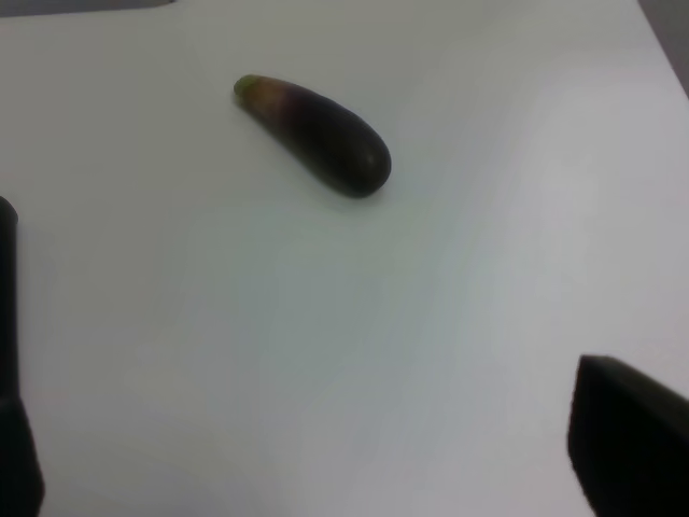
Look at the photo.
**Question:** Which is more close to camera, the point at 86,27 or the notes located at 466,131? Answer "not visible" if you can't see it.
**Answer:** not visible

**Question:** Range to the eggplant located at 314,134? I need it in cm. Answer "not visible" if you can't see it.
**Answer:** 44.9 centimeters

